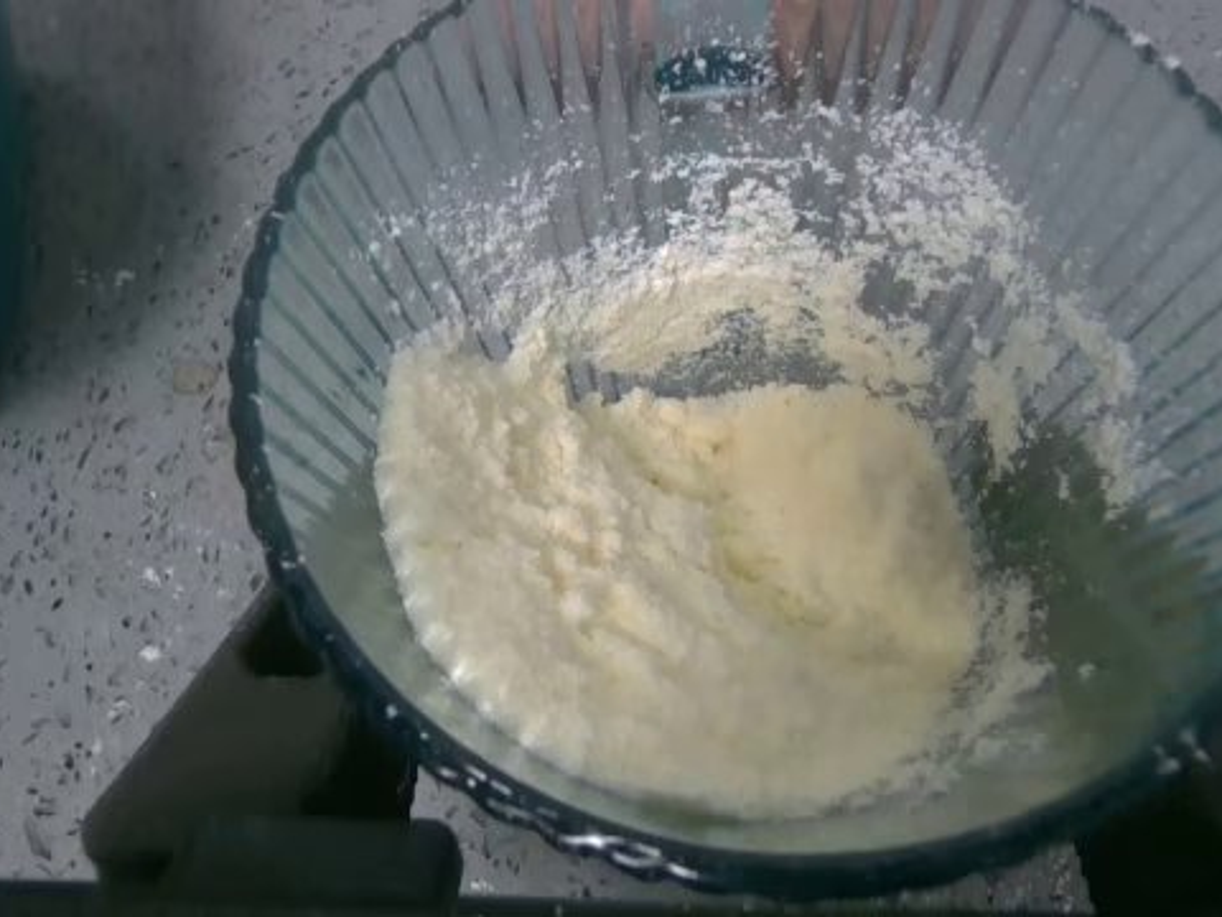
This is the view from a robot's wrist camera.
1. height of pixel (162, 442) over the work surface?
about 0.0 inches
